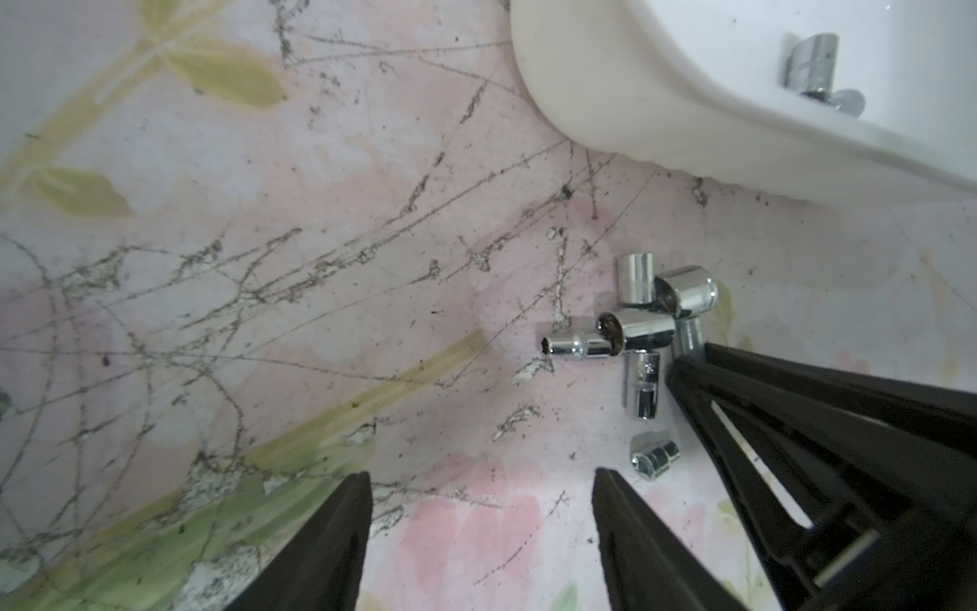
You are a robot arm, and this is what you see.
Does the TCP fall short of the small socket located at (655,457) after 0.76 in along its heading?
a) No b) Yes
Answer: b
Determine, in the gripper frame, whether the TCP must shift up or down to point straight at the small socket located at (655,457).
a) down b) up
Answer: a
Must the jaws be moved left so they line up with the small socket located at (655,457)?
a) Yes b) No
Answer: b
